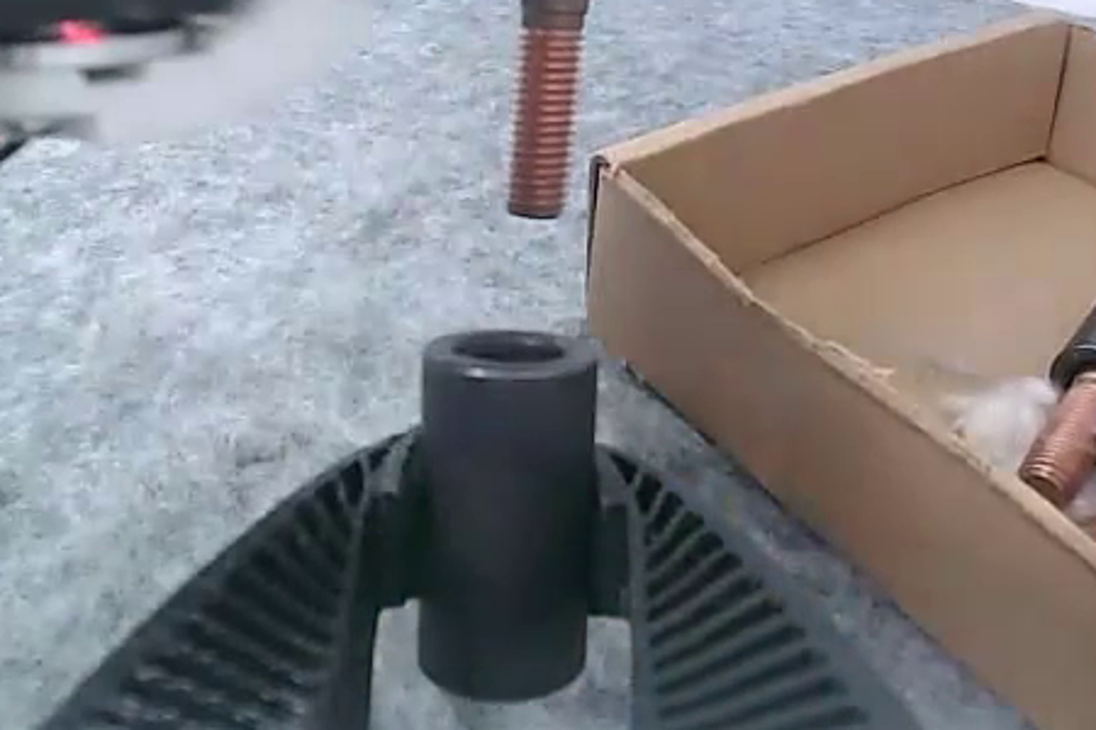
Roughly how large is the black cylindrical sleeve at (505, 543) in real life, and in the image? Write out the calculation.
True size ≈ 4.0 cm
Edge pixels: (500, 702), (512, 332)
Size in the image = √((512 - 500)² + (702 - 332)²) = 370 px
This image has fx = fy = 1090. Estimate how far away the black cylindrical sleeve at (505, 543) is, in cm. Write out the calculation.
Distance = focal length · true size / size in the image = 1090 · 4.0 / 370 = 11.8 cm
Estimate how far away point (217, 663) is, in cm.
8.8
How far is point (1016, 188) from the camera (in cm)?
30.5
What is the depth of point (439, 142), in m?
0.330
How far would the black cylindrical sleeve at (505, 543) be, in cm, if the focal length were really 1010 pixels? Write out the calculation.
Distance = focal length · true size / size in the image = 1010 · 4.0 / 370 = 10.9 cm
